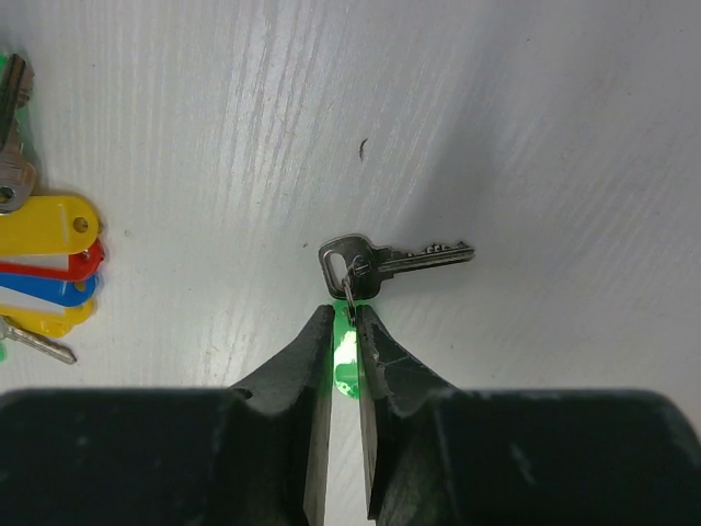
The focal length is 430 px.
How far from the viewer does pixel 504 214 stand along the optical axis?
13.2cm

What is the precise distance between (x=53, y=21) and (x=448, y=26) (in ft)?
0.387

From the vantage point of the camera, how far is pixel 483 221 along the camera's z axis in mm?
134

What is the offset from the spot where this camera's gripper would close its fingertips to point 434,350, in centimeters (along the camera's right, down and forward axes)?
(3.3, 1.5, 1.1)

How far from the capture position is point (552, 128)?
11.8 centimetres

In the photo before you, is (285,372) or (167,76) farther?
(167,76)

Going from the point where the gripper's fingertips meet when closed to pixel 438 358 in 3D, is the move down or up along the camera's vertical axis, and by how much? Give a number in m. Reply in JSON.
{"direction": "down", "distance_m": 0.019}

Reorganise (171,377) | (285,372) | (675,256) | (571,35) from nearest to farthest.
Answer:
1. (285,372)
2. (571,35)
3. (675,256)
4. (171,377)

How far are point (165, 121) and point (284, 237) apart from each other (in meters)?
0.053

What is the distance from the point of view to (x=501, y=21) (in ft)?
0.357

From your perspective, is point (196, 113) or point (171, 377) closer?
point (196, 113)

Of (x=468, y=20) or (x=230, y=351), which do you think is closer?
(x=468, y=20)

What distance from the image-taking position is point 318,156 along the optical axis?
13.4 centimetres

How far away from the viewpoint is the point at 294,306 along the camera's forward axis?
16.2 centimetres

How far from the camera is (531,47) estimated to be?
0.110m

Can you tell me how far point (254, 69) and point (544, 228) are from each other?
10.0cm

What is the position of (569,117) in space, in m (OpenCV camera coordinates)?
(0.060, -0.040, 0.116)

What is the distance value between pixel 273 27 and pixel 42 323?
163 mm

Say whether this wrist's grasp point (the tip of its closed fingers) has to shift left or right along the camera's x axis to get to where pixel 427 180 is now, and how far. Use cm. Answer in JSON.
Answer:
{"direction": "right", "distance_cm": 2.6}

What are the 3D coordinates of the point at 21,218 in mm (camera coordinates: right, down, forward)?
(-121, -17, 156)

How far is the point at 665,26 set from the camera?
104mm

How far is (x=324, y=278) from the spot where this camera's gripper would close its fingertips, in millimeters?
15

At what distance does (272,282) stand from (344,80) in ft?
0.246

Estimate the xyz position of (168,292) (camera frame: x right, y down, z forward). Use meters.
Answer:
(-0.073, 0.011, 0.170)

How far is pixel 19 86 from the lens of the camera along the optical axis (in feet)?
0.452

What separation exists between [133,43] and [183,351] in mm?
119

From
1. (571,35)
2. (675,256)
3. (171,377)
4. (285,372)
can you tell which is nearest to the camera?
(285,372)
